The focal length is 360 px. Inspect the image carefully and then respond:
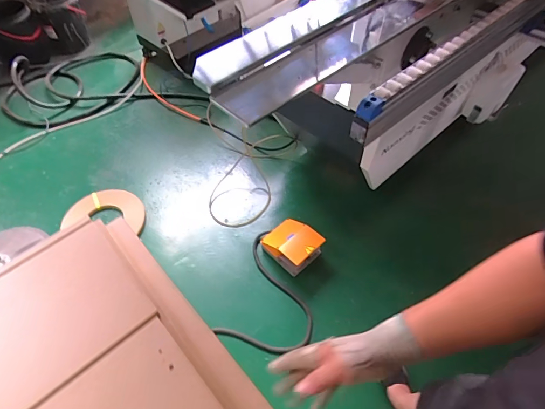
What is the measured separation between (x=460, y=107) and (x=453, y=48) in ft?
3.230

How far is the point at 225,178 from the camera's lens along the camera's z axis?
6.190 ft

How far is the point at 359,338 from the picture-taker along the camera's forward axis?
1.549 ft

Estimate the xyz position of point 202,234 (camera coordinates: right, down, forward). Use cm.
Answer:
(-32.9, 14.2, 168.3)

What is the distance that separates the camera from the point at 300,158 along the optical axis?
6.457 feet

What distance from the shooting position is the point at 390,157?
1490 mm

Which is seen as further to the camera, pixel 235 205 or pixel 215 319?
pixel 235 205

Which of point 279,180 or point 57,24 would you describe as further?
point 57,24

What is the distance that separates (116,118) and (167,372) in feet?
6.125

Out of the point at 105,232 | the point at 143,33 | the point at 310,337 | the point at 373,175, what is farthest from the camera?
the point at 143,33

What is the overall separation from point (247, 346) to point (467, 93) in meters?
1.531

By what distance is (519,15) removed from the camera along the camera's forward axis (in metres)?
1.160

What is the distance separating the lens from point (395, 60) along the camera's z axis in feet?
3.718

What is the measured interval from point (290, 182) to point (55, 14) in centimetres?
193.3

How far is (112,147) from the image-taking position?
1.996 meters

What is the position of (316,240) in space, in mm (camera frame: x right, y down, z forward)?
(180, 152, 1531)

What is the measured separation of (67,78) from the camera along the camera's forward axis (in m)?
2.333

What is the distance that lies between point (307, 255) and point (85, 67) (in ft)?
6.989

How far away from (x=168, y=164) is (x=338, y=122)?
981 mm

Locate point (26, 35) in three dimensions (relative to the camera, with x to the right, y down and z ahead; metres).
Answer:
(-1.586, -1.084, 2.263)

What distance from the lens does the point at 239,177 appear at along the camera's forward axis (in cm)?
190.6

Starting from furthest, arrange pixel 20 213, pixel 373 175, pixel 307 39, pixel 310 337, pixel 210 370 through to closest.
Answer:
pixel 20 213, pixel 373 175, pixel 310 337, pixel 307 39, pixel 210 370
